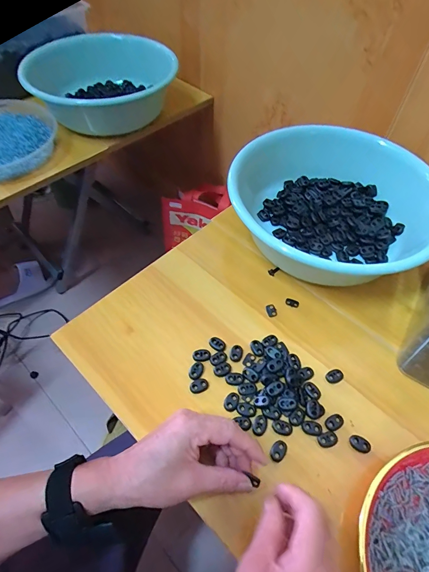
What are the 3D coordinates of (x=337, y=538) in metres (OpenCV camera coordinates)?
(0.120, 0.246, 0.337)

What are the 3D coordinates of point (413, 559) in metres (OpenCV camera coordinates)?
(0.180, 0.247, 0.312)

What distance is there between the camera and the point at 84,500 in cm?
30.4

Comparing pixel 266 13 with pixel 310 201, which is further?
pixel 266 13

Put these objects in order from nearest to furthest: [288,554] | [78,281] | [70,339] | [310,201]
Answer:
[288,554] → [70,339] → [310,201] → [78,281]

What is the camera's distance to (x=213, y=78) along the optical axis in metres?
0.789

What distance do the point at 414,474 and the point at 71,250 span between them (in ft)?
3.096

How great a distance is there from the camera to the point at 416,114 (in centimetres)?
54.2

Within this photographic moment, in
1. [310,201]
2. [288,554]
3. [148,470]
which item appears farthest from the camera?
[310,201]

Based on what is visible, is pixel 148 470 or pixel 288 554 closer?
pixel 288 554

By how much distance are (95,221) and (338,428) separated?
0.840m

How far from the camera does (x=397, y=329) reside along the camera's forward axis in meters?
0.466

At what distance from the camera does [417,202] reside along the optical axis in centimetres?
50.1

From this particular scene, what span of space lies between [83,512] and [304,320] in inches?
12.85

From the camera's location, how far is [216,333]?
1.471 feet

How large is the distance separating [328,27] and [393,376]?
2.817ft

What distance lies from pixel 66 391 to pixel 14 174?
0.511 metres

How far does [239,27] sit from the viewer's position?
2.375ft

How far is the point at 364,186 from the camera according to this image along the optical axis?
583 mm

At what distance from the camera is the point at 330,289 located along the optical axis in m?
0.507

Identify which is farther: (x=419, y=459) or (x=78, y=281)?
(x=78, y=281)

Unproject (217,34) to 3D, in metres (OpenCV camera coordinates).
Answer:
(0.006, -0.523, 0.719)

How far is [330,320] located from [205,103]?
590mm
